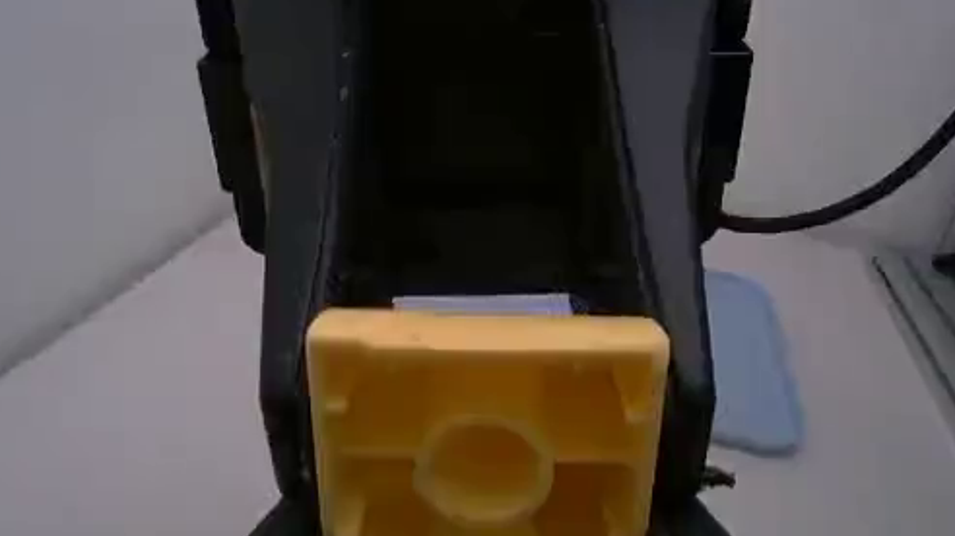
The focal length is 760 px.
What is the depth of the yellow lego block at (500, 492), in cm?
7.1
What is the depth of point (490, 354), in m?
0.066
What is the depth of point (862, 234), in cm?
93.0
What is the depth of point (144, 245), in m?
0.666
